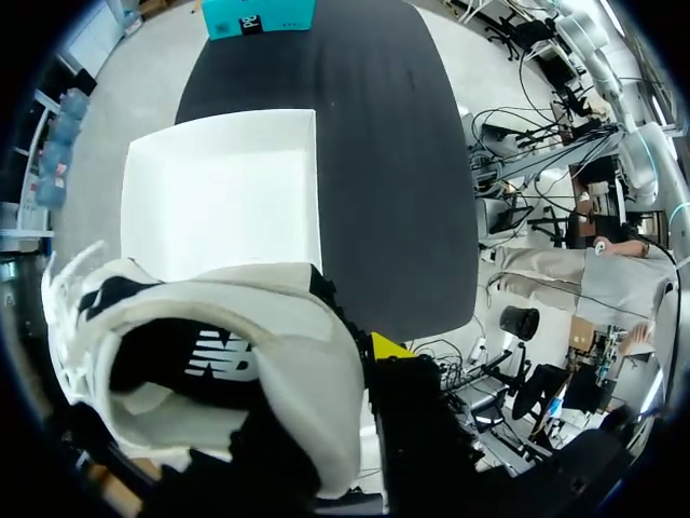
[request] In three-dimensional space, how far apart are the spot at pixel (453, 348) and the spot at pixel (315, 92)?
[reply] 1.66m
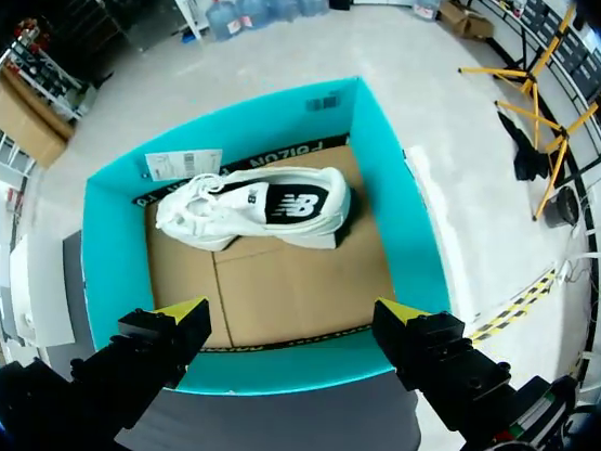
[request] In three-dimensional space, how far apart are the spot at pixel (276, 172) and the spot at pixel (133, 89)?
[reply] 2.59m
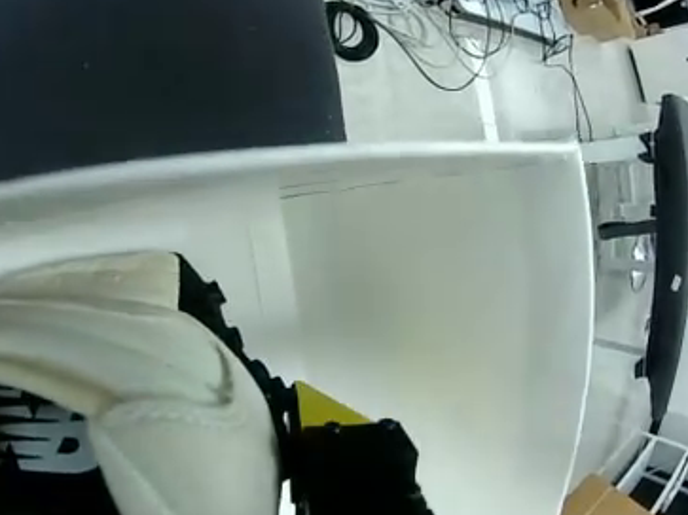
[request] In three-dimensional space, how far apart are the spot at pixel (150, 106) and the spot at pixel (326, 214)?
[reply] 0.09m
